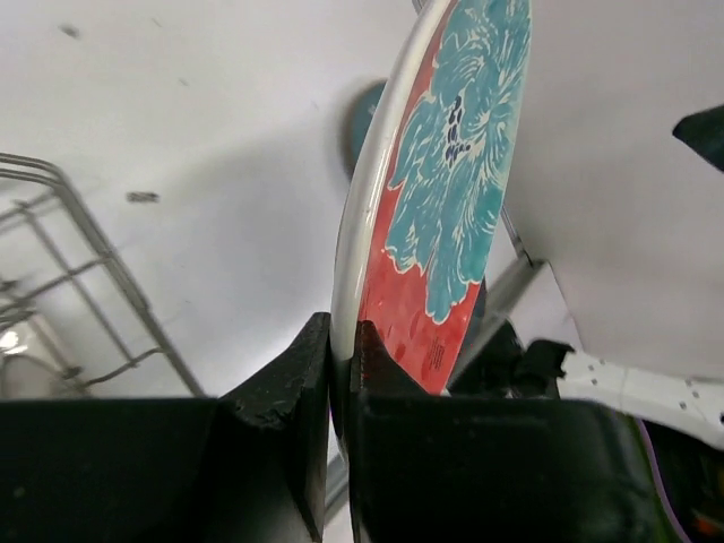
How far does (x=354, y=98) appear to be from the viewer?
639 mm

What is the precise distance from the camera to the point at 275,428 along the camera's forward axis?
0.155 ft

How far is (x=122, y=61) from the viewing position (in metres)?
0.45

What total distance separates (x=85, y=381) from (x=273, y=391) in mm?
413

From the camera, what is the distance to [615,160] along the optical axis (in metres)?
0.73

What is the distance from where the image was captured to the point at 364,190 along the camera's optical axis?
3.94 inches

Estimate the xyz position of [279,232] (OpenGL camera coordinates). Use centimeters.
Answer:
(-10.1, 5.3, -54.9)

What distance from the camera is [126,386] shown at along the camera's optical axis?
16.90 inches

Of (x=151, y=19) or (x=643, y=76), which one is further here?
(x=643, y=76)

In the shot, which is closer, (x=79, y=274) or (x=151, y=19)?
(x=79, y=274)

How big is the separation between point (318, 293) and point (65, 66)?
355 mm

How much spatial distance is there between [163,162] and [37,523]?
0.50m

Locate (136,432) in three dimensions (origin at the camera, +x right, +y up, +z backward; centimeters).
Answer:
(-1.7, -1.2, -3.2)

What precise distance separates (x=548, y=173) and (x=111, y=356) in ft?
2.50

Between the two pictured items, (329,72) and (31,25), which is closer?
(31,25)

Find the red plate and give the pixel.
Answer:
(453, 192)

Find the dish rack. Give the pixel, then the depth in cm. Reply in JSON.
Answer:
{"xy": [68, 249], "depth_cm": 41.0}

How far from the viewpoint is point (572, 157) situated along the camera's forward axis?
0.78 metres

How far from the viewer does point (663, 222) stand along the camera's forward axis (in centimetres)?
73.3
